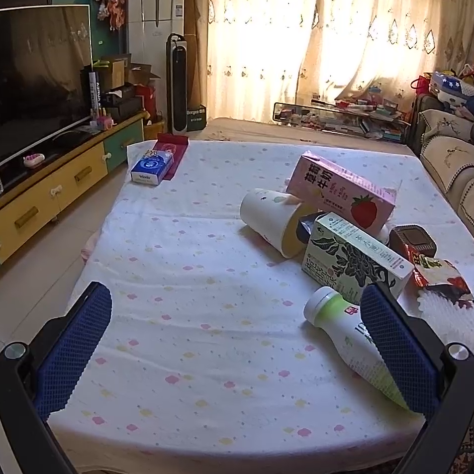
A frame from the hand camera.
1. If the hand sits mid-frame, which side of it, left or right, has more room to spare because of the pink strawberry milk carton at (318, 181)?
Left
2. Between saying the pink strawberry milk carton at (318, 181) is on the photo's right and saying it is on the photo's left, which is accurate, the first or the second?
The first
